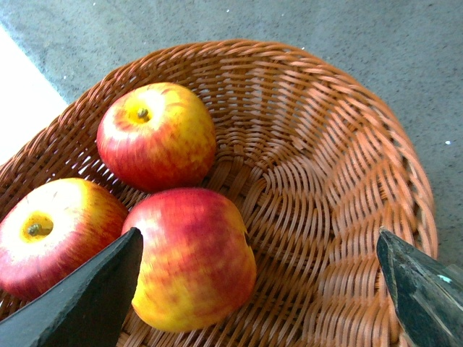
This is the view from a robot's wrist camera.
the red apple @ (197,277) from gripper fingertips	0.042 m
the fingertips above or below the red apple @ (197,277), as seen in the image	above
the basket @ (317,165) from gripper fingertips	0.144 m
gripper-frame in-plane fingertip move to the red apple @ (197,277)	left 0.024 m, down 0.033 m
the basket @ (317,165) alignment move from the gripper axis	right 0.060 m, down 0.037 m
